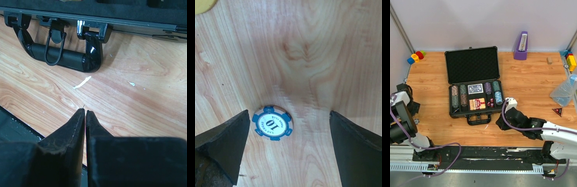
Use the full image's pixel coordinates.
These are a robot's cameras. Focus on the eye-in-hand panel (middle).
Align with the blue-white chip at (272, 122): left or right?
Left.
